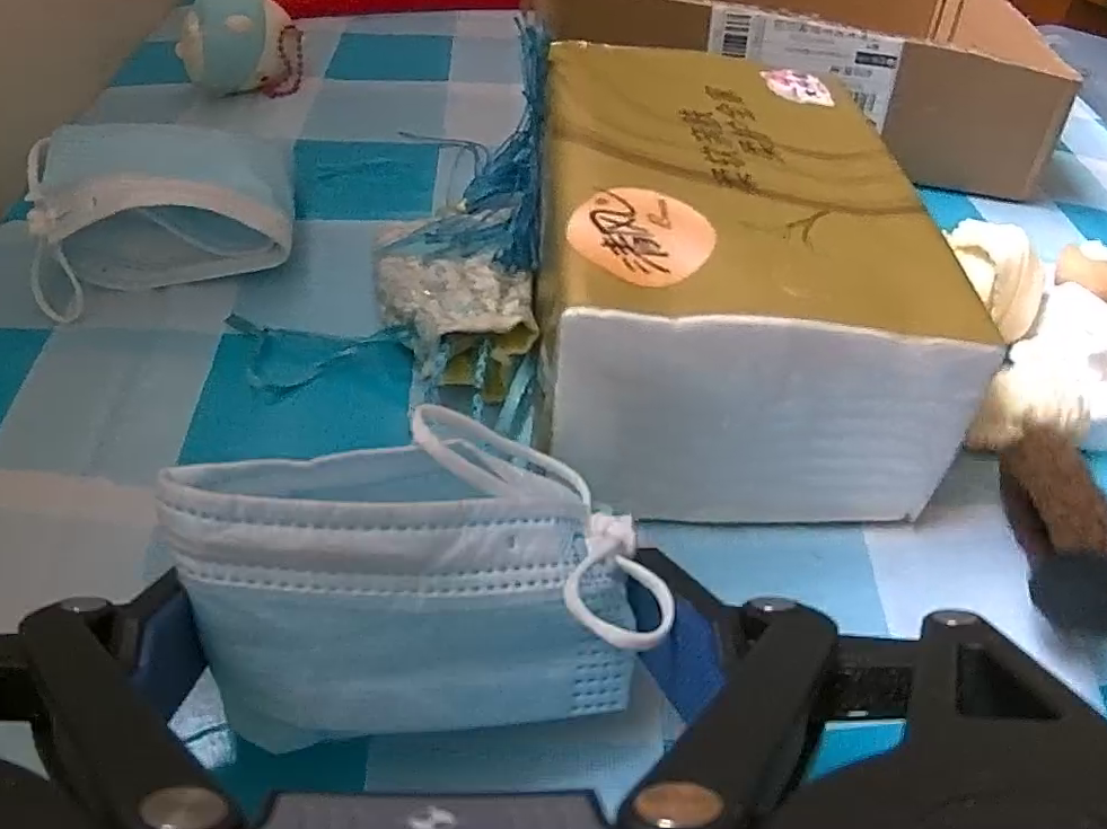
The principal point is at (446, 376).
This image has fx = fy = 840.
### Locate the small plush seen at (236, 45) in 3D relative to the camera. Output x, y, z in meters, where the axes are x right, y down, z forward.
(-0.078, -0.131, 0.321)

### With axes x right, y down, z forward, give the vector in meters that goes from the camera to the blue face mask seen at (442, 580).
(0.002, 0.032, 0.123)

